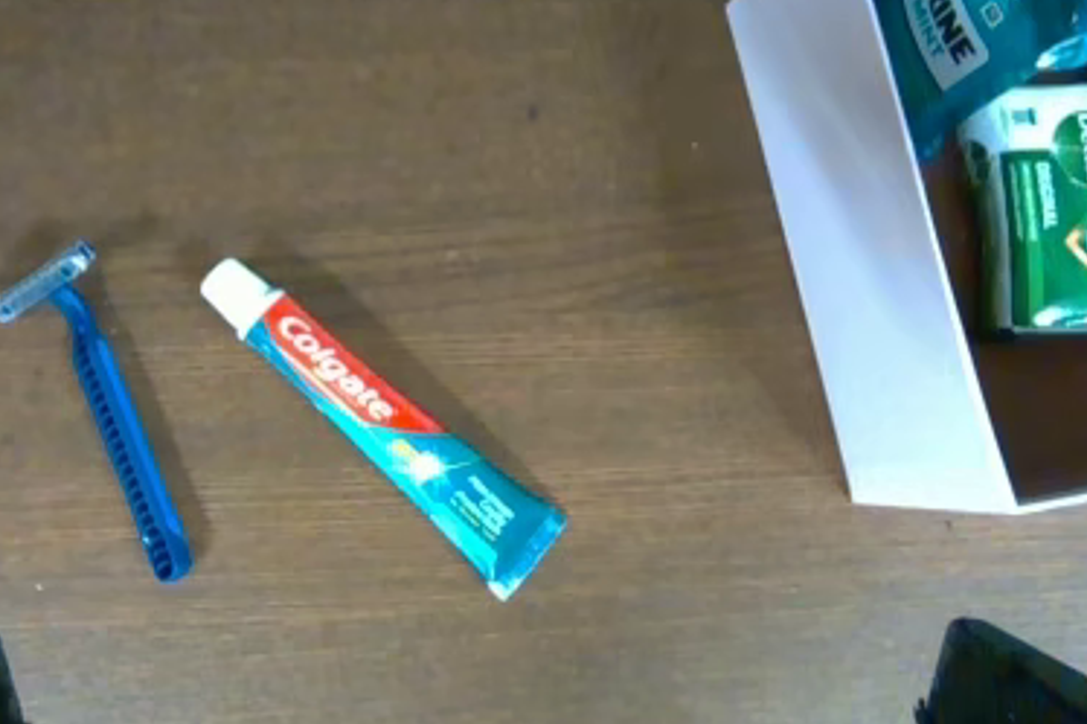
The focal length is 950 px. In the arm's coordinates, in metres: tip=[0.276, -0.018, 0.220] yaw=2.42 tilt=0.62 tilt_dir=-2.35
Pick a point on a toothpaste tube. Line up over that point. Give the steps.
Toothpaste tube: pixel (489, 516)
Going straight down, the gripper lands at: (450, 550)
Error right in the picture ≈ 0.013 m
Error up in the picture ≈ 0.013 m
Picture right, in the arm's axes = (cos(yaw), sin(yaw)) = (cos(2.42), sin(2.42)) = (-0.751, 0.661)
Picture up, in the arm's axes = (-sin(yaw), cos(yaw)) = (-0.661, -0.751)
Move = error right · picture right + error up · picture up = 0.013 · (-0.751, 0.661) + 0.013 · (-0.661, -0.751) = (-0.018, -0.001) m
Target = tip + move = (0.276, -0.018) + (-0.018, -0.001) = (0.258, -0.019) m
Length of the move = √((-0.018)² + (-0.001)²) = 0.018 m
Lined up already (within 0.02 m)? 0.018 < 0.02, so yes
